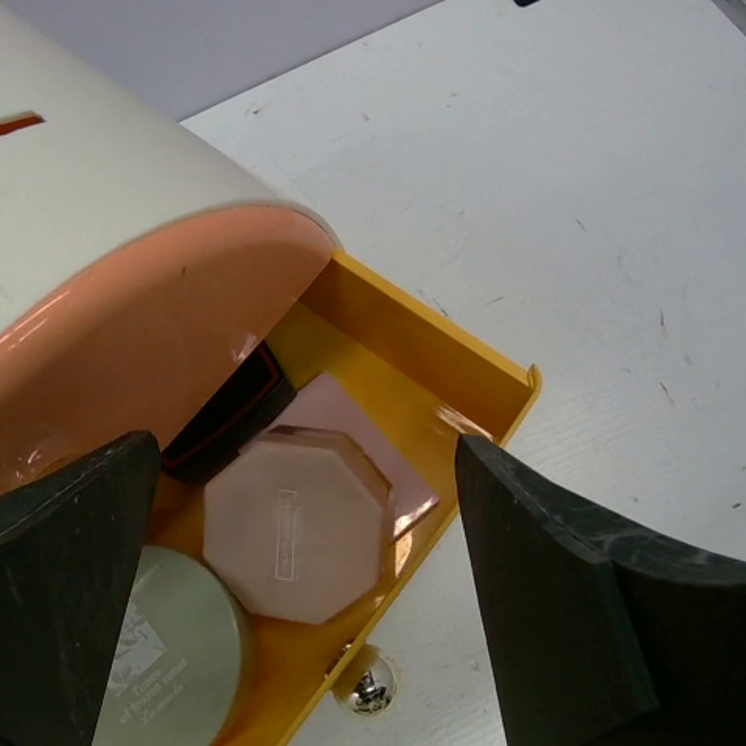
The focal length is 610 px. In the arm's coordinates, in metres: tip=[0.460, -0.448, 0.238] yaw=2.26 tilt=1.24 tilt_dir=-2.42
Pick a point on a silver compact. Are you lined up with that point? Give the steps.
Silver compact: at (174, 676)
Spot straight below the gripper: (330, 495)
Gap right in the picture ≈ -0.051 m
Gap up in the picture ≈ -0.059 m
Picture right, in the arm's axes = (cos(yaw), sin(yaw)) = (cos(2.26), sin(2.26)) = (-0.636, 0.772)
Picture up, in the arm's axes = (-sin(yaw), cos(yaw)) = (-0.772, -0.636)
Move = gap right · picture right + gap up · picture up = -0.051 · (-0.636, 0.772) + (-0.059) · (-0.772, -0.636) = (0.078, -0.002) m
New position = tip + move = (0.460, -0.448) + (0.078, -0.002) = (0.538, -0.450) m
Distance to move = √(0.078² + (-0.002)²) = 0.078 m
Lined up (within 0.02 m)? 0.078 ≥ 0.02, so no
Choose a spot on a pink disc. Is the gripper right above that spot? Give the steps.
Pink disc: at (299, 521)
Spot straight below the gripper: (330, 495)
Gap right in the picture ≈ -0.011 m
Gap up in the picture ≈ -0.009 m
Picture right, in the arm's axes = (cos(yaw), sin(yaw)) = (cos(2.26), sin(2.26)) = (-0.636, 0.772)
Picture up, in the arm's axes = (-sin(yaw), cos(yaw)) = (-0.772, -0.636)
Move = gap right · picture right + gap up · picture up = -0.011 · (-0.636, 0.772) + (-0.009) · (-0.772, -0.636) = (0.014, -0.003) m
New position = tip + move = (0.460, -0.448) + (0.014, -0.003) = (0.474, -0.451) m
Distance to move = √(0.014² + (-0.003)²) = 0.014 m
Lined up (within 0.02 m)? 0.014 < 0.02, so yes
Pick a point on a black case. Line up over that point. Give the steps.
Black case: at (229, 426)
Spot straight below the gripper: (330, 495)
Gap right in the picture ≈ -0.042 m
Gap up in the picture ≈ 0.031 m
Picture right, in the arm's axes = (cos(yaw), sin(yaw)) = (cos(2.26), sin(2.26)) = (-0.636, 0.772)
Picture up, in the arm's axes = (-sin(yaw), cos(yaw)) = (-0.772, -0.636)
Move = gap right · picture right + gap up · picture up = -0.042 · (-0.636, 0.772) + 0.031 · (-0.772, -0.636) = (0.003, -0.052) m
New position = tip + move = (0.460, -0.448) + (0.003, -0.052) = (0.463, -0.500) m
Distance to move = √(0.003² + (-0.052)²) = 0.052 m
Lined up before the move (within 0.02 m)? 0.052 ≥ 0.02, so no
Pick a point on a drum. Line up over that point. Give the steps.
Drum: at (28, 233)
Spot straight below the gripper: (330, 495)
Gap right in the picture ≈ -0.057 m
Gap up in the picture ≈ 0.041 m
Picture right, in the arm's axes = (cos(yaw), sin(yaw)) = (cos(2.26), sin(2.26)) = (-0.636, 0.772)
Picture up, in the arm's axes = (-sin(yaw), cos(yaw)) = (-0.772, -0.636)
Move = gap right · picture right + gap up · picture up = -0.057 · (-0.636, 0.772) + 0.041 · (-0.772, -0.636) = (0.005, -0.070) m
New position = tip + move = (0.460, -0.448) + (0.005, -0.070) = (0.465, -0.518) m
Distance to move = √(0.005² + (-0.070)²) = 0.070 m
Lined up before the move (within 0.02 m)? 0.070 ≥ 0.02, so no
